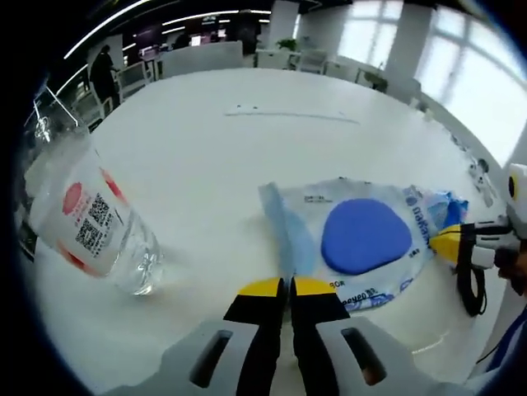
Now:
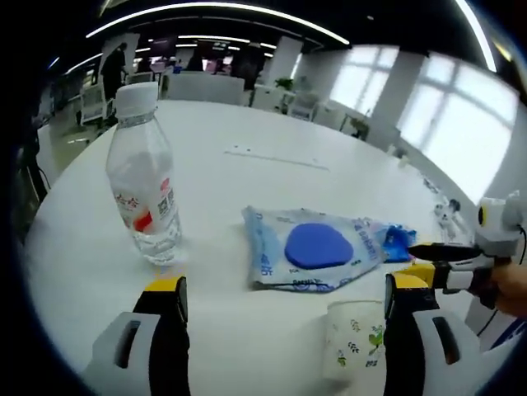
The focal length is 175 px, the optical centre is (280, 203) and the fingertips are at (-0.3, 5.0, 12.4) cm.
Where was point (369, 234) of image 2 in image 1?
[423, 212]
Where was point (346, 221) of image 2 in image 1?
[397, 192]
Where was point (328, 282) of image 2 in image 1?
[386, 290]
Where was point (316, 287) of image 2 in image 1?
[371, 302]
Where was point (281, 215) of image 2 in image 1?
[308, 193]
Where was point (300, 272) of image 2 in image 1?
[347, 284]
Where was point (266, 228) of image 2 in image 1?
[290, 218]
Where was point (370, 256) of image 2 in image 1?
[426, 243]
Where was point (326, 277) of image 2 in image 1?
[381, 283]
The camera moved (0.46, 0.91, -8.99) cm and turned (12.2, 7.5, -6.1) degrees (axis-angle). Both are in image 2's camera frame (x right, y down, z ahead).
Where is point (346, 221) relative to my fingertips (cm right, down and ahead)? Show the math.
Match in image 1: (397, 192)
Lens distortion: too large to triangulate
Depth by eye ≈ 29.3 cm
Right of the camera ≈ 11.6 cm
Down from the camera ≈ 3.2 cm
Offset = (right, down, depth) − fingertips = (11.6, 3.2, 29.3) − (-0.3, 5.0, 12.4) = (11.9, -1.8, 16.9) cm
Between the fingers? no
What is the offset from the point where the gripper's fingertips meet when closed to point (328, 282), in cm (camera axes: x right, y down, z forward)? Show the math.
Match in image 1: (386, 290)
Lens distortion: too large to triangulate
Depth by eye ≈ 20.1 cm
Right of the camera ≈ 6.2 cm
Down from the camera ≈ 10.1 cm
Offset = (right, down, depth) − fingertips = (6.2, 10.1, 20.1) − (-0.3, 5.0, 12.4) = (6.5, 5.1, 7.7) cm
Between the fingers? no
